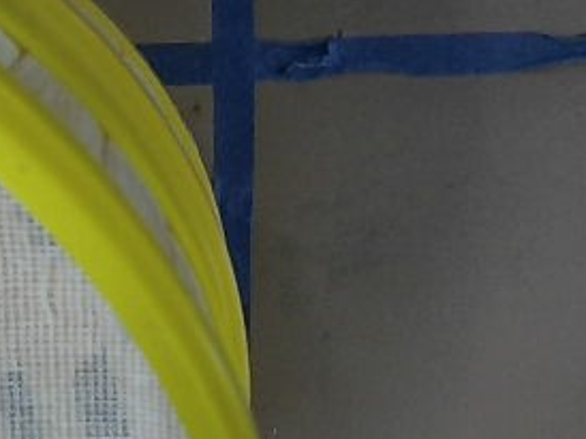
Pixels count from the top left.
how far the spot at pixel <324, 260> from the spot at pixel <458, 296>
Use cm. about 3.7 cm
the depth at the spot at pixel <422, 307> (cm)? about 26.1 cm
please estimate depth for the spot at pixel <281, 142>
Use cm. about 24.4 cm
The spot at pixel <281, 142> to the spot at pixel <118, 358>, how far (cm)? about 9.1 cm
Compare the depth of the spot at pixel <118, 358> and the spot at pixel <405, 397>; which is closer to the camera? the spot at pixel <118, 358>
